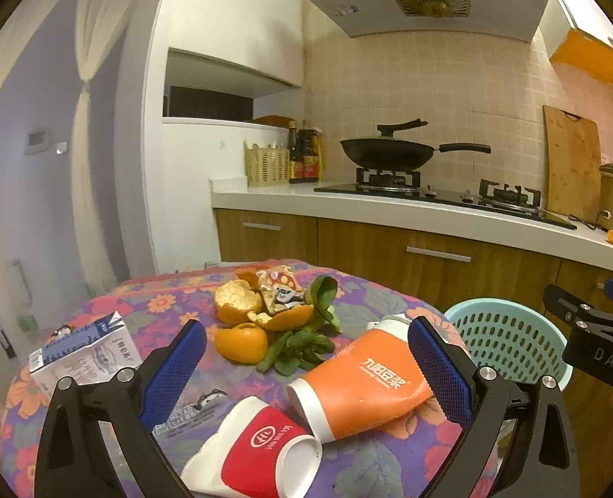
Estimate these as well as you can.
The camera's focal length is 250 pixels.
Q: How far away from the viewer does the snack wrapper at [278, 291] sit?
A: ~33.4 cm
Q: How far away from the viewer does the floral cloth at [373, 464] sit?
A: ~12.4 cm
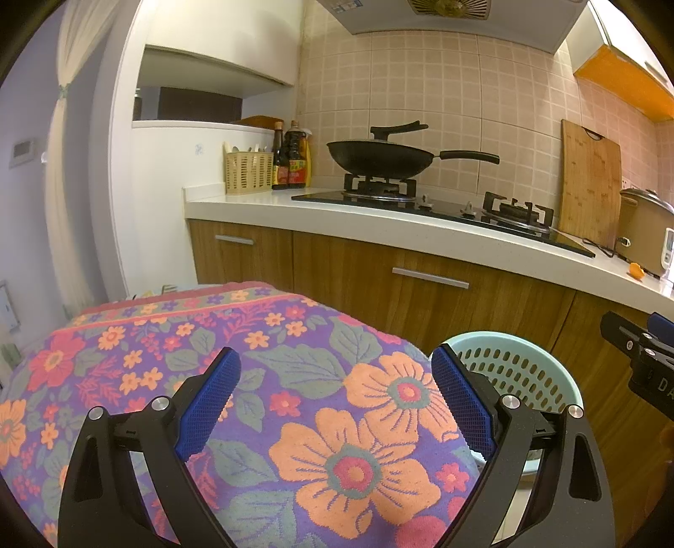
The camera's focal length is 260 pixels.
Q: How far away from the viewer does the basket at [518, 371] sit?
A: ~36.6 cm
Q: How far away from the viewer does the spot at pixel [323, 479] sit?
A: ~14.0 cm
